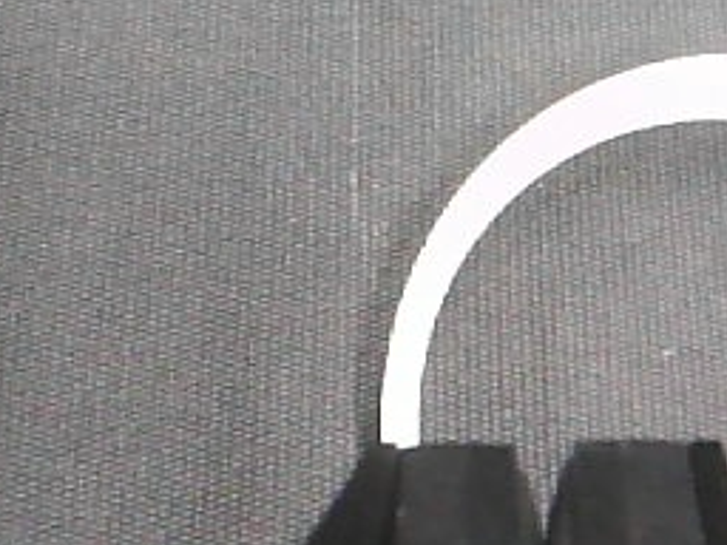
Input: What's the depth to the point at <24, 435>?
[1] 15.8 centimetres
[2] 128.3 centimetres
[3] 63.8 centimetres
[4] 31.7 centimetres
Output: 4
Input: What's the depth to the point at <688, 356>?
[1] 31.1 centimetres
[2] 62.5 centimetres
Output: 1
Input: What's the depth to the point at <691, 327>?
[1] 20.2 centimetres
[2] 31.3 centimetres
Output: 2
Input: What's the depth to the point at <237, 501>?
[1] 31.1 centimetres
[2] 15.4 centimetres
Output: 1
